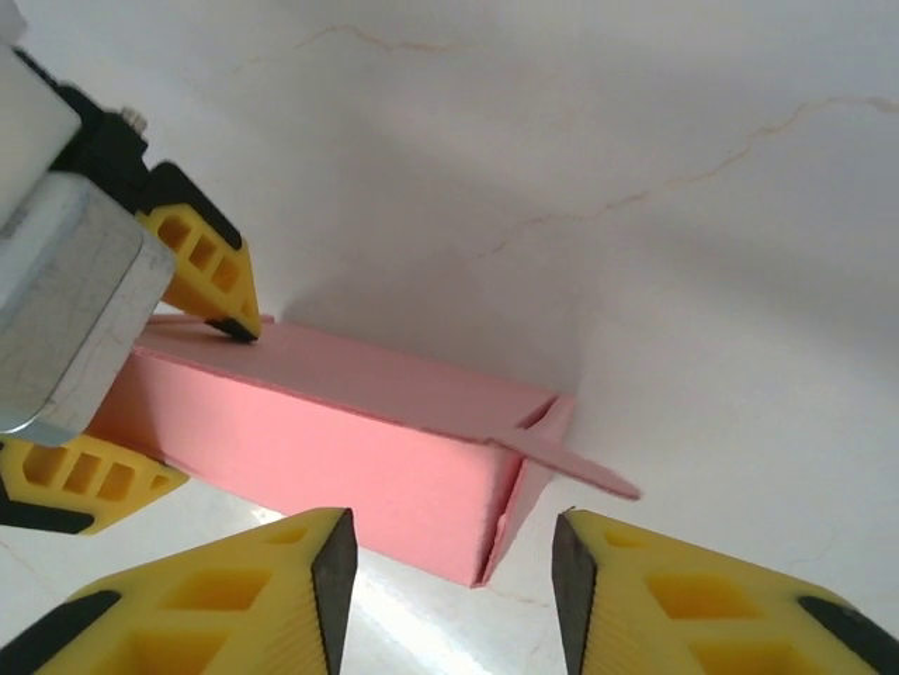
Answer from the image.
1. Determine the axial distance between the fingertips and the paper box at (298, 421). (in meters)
~0.059 meters
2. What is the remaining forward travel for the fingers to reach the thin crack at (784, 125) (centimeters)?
~17.3 centimeters
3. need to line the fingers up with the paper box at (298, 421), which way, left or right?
left
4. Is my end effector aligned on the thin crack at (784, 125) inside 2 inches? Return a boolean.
false
